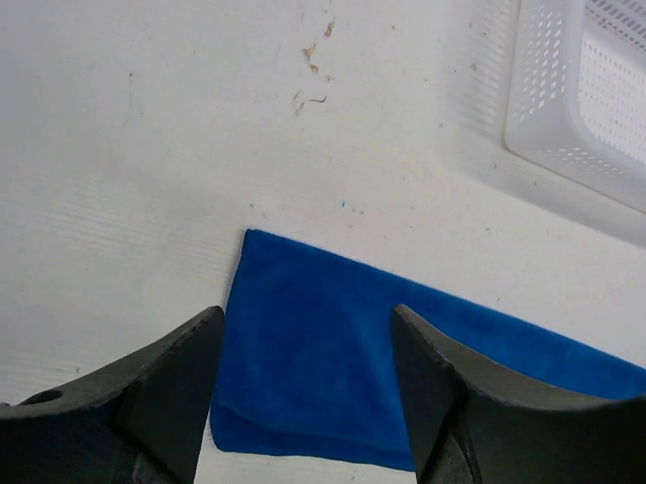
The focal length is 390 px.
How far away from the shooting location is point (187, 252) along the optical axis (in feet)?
0.921

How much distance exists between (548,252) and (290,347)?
30.1cm

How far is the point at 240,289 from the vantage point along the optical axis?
0.955 feet

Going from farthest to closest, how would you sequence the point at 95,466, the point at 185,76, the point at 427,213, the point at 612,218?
the point at 612,218, the point at 427,213, the point at 185,76, the point at 95,466

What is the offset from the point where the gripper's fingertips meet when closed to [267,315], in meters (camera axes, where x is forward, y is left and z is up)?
(0.147, 0.038, -0.028)

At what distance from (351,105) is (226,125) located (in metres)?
0.112

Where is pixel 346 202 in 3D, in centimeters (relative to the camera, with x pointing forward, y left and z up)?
(33.3, -1.4, 3.6)

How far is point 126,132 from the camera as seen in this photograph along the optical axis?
0.892 feet

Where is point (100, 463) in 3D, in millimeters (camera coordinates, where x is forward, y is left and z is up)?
(65, 38, -36)

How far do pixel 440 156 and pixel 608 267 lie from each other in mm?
261

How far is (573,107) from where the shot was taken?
0.994 feet

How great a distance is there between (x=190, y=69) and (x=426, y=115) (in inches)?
8.38

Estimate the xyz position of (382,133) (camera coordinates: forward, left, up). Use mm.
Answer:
(353, -47, 100)

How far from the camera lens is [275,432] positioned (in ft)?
0.952

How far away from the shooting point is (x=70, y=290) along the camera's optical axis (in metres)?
0.251

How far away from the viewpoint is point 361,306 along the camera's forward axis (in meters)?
0.324

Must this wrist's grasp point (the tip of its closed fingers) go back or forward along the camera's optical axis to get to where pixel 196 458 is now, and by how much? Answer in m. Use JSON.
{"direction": "back", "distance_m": 0.034}

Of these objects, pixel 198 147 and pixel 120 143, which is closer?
pixel 120 143

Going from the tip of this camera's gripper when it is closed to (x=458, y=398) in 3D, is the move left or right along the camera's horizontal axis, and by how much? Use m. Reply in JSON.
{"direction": "right", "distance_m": 0.033}

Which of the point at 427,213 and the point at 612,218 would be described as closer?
the point at 427,213

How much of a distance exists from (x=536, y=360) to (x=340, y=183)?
266mm

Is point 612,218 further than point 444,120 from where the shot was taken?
Yes

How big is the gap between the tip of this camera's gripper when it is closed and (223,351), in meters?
0.157

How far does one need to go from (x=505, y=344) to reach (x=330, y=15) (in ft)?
1.127

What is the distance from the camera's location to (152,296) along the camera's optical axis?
0.883ft

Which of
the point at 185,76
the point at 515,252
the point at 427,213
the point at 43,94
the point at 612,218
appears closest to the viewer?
the point at 43,94

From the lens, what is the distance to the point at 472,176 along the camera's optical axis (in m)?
0.389
